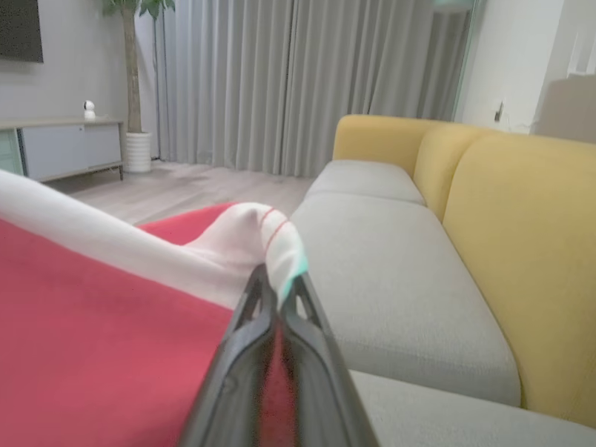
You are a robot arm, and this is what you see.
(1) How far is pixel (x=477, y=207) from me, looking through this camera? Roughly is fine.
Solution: 45 in.
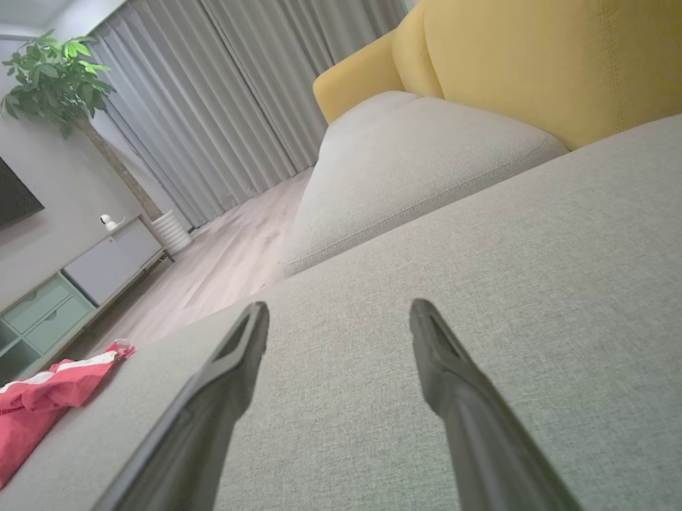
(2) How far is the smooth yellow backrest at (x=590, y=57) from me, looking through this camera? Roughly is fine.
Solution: 19 in.
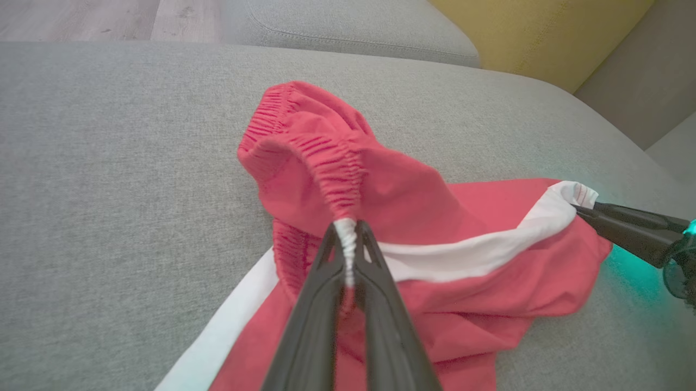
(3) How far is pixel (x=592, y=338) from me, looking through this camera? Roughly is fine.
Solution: 7 in.
